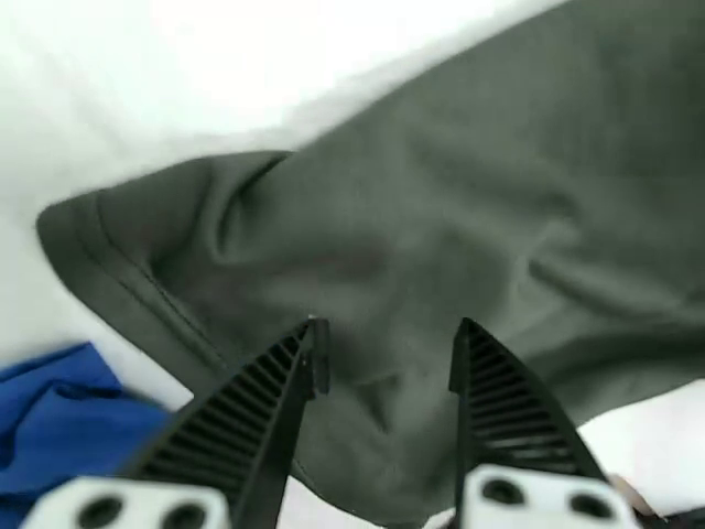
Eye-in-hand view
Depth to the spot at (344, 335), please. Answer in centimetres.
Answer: Roughly 17.4 centimetres from the viewpoint.
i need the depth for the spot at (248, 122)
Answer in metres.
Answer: That's 0.134 metres.
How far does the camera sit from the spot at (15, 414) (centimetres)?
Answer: Around 16.4 centimetres.
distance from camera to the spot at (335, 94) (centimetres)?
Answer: Somewhere near 13.2 centimetres.
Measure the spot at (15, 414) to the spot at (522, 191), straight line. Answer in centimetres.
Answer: Somewhere around 17.8 centimetres.
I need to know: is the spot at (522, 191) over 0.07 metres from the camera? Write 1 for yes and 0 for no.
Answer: 1
